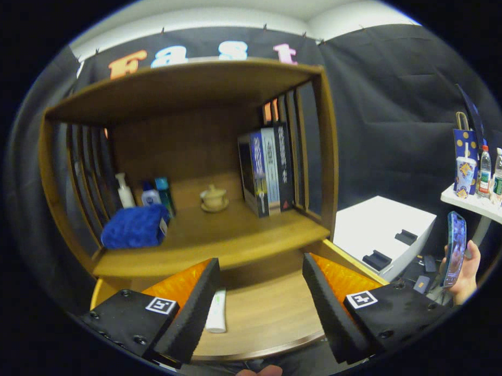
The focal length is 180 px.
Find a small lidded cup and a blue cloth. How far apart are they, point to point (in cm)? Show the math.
Small lidded cup: pixel (214, 198), depth ≈ 54.3 cm
Blue cloth: pixel (135, 227), depth ≈ 35.0 cm
Difference across the image ≈ 17.9 cm
Depth difference = 54.3 − 35.0 = 19.3 cm
Total distance = √(difference across the image² + depth difference²) = √(17.9² + 19.3²) = 26.3 cm
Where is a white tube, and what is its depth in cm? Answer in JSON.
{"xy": [217, 311], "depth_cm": 26.7}
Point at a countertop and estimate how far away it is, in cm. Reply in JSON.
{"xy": [233, 240], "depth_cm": 37.8}
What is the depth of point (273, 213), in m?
0.492
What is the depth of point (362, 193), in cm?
122.5
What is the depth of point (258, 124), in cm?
62.5
